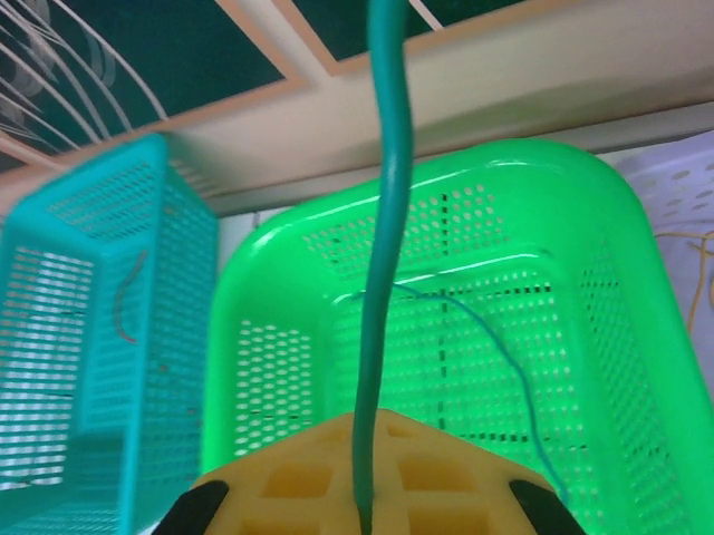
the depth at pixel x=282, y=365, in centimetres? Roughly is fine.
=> Somewhere near 33 cm.
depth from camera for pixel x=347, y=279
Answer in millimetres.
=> The camera is 356 mm from pixel x=347, y=279.
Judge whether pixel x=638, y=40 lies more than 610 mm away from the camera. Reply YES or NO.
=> NO
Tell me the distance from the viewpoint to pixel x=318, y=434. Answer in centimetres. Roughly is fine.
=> That's 8 cm.
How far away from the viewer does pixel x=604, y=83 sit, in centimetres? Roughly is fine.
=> Pixel x=604, y=83 sits about 30 cm away.
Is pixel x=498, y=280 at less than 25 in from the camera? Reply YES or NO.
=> YES
